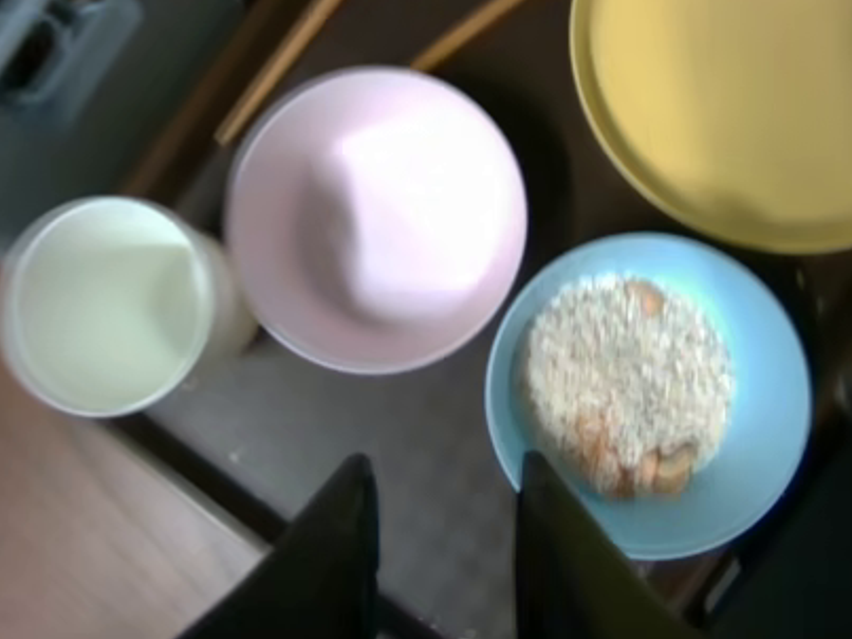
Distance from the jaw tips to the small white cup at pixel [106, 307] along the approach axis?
16.3 centimetres
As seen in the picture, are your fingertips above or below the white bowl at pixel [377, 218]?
below
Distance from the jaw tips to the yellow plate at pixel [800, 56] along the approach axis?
24.7 centimetres
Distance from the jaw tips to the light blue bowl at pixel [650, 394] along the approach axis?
17.1 centimetres
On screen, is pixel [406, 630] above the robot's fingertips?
no
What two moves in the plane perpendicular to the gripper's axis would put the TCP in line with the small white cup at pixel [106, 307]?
13.0 centimetres left, 5.6 centimetres down
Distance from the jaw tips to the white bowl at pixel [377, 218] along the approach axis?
22.5 centimetres
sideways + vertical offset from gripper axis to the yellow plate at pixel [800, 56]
16.2 centimetres right, 2.8 centimetres up
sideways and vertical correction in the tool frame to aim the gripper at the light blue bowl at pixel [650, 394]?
9.0 centimetres right, 10.2 centimetres down
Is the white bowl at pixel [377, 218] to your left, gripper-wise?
yes
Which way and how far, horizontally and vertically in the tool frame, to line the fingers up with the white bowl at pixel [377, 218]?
2.9 centimetres left, 4.3 centimetres down
